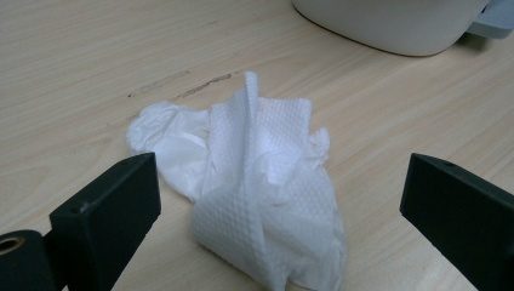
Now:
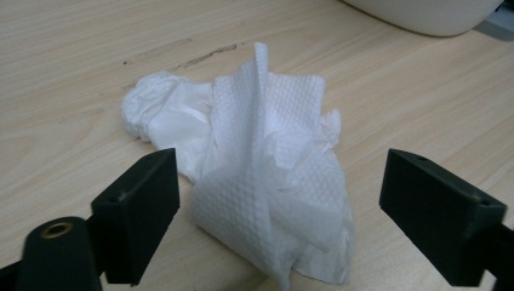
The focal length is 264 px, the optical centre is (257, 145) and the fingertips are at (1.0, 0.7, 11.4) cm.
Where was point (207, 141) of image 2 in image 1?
[206, 163]
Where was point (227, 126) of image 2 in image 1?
[223, 149]
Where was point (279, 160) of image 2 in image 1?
[271, 177]
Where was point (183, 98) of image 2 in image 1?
[183, 125]
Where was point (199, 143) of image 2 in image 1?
[198, 166]
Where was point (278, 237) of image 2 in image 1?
[273, 249]
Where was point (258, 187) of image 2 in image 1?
[251, 202]
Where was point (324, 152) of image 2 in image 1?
[314, 168]
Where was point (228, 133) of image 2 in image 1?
[224, 155]
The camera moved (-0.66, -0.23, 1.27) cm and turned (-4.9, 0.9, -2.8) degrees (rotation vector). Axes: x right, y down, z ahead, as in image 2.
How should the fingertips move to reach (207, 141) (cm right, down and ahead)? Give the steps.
Same point in image 1: (206, 163)
Lens distortion: small
With the camera's turn undone = (206, 163) rotated by (4.9, -0.9, 2.8) degrees = (202, 138)
Disparity in x = 202 - 207 = -5 px, too small to triangulate
Estimated depth ≈ 16.3 cm
Right of the camera = (x - centre x) · depth / focal length = (207 - 257) · 16.3 / 264 = -3.1 cm
Down from the camera = (y - centre y) · depth / focal length = (141 - 145) · 16.3 / 264 = -0.2 cm
From the fingertips = (right, down, depth) - fingertips = (-3.1, -0.2, 16.3) - (1.0, 0.7, 11.4) = (-4.1, -0.9, 4.9) cm
Between the fingers? no
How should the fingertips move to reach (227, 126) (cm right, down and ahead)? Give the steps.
Same point in image 1: (223, 149)
Lens distortion: small
With the camera's turn undone = (223, 149) rotated by (4.9, -0.9, 2.8) degrees = (219, 125)
Disparity in x = 219 - 227 = -8 px, too small to triangulate
Estimated depth ≈ 16.7 cm
Right of the camera = (x - centre x) · depth / focal length = (227 - 257) · 16.7 / 264 = -1.9 cm
Down from the camera = (y - centre y) · depth / focal length = (126 - 145) · 16.7 / 264 = -1.2 cm
From the fingertips = (right, down, depth) - fingertips = (-1.9, -1.2, 16.7) - (1.0, 0.7, 11.4) = (-2.9, -1.9, 5.3) cm
Between the fingers? no
